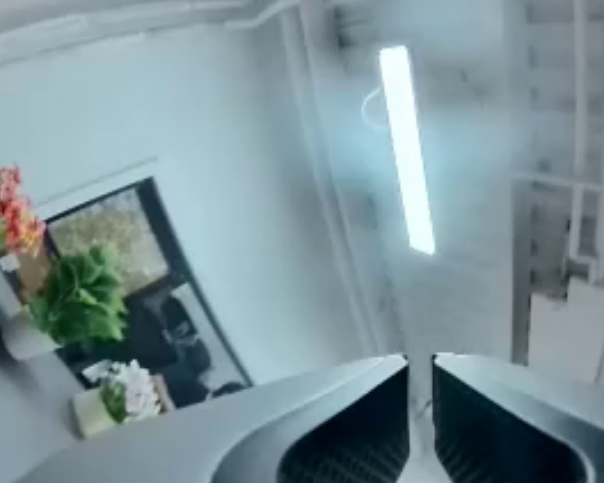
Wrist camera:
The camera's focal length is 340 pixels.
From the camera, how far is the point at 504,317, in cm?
around 216.4 centimeters

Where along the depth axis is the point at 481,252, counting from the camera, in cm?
around 234.0 centimeters

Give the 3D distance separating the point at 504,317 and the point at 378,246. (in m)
around 1.326 meters

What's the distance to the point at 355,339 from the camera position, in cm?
around 417.7 centimeters

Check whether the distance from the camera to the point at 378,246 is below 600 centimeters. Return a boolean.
true

